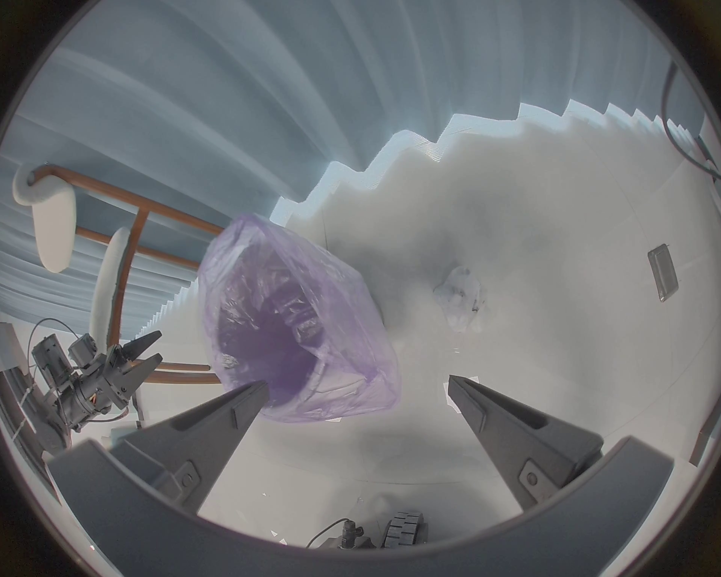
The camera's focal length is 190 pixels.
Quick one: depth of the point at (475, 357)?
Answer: 0.318 m
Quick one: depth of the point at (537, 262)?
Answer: 0.296 m
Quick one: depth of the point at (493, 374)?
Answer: 0.297 m
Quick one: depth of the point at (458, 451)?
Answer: 0.286 m
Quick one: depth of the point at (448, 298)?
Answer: 0.322 m
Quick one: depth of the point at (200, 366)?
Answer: 0.625 m
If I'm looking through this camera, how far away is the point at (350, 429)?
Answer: 0.386 m
